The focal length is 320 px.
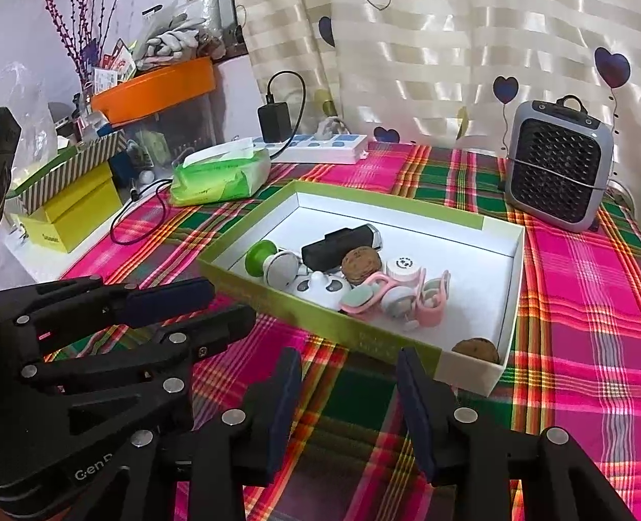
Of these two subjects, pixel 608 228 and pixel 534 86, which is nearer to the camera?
pixel 608 228

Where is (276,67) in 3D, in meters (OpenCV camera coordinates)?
(-0.087, -0.350, 0.492)

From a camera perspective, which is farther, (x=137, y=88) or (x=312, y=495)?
(x=137, y=88)

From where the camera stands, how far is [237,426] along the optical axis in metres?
0.07

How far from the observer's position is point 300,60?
46.2 centimetres

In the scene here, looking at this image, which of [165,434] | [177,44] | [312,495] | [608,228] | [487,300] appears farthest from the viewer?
[177,44]

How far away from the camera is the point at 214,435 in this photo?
67mm

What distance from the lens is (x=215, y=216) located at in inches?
14.97

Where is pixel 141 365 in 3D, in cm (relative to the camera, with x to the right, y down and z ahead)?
(-6.2, 3.4, 9.0)

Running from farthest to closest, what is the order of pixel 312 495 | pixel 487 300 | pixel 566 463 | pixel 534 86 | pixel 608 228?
1. pixel 534 86
2. pixel 608 228
3. pixel 487 300
4. pixel 312 495
5. pixel 566 463

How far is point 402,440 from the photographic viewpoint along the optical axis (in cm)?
14.9

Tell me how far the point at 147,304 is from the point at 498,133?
512 millimetres

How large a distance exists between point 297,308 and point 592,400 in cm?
21.4

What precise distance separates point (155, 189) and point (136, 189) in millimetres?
49

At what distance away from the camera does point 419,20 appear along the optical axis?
354mm

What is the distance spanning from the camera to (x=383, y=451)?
5.79 inches

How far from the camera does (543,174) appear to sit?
0.26 m

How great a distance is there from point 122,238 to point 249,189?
0.662ft

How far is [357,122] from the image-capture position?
0.52 metres

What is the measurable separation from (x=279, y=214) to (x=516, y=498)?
321 millimetres

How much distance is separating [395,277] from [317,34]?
1.461ft

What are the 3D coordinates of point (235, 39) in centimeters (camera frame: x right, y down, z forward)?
(-18.9, -46.9, 52.9)

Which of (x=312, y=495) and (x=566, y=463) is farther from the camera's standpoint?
(x=312, y=495)
